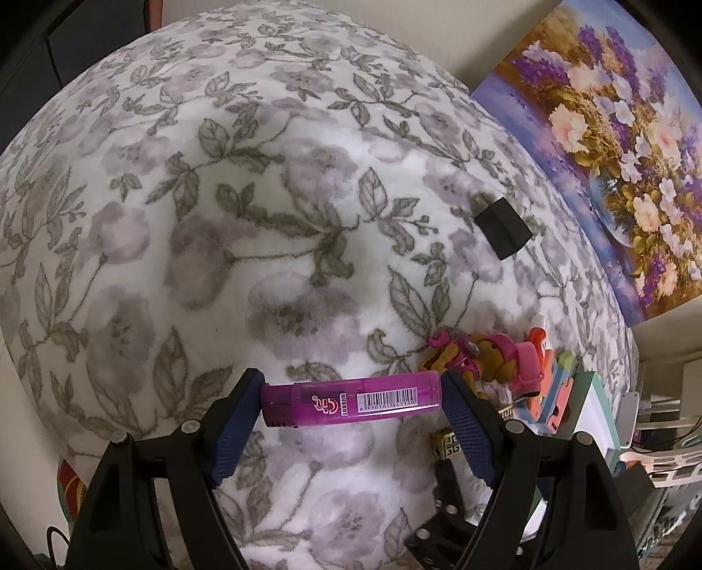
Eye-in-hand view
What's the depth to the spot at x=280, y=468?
Approx. 144 mm

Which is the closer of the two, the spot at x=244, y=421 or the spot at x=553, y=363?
The spot at x=244, y=421

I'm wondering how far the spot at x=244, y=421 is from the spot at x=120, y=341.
Approx. 119 mm

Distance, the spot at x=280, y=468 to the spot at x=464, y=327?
Approx. 173 mm

